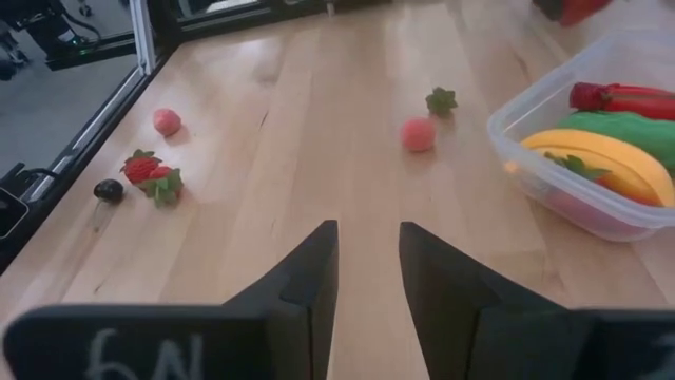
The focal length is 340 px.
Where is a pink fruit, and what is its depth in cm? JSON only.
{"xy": [418, 131], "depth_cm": 29.6}
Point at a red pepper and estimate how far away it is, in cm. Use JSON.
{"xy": [615, 98], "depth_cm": 25.4}
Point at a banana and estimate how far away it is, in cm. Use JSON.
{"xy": [638, 178], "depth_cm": 20.8}
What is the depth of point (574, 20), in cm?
19.5
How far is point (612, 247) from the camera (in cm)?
21.2
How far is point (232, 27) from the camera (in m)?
0.621
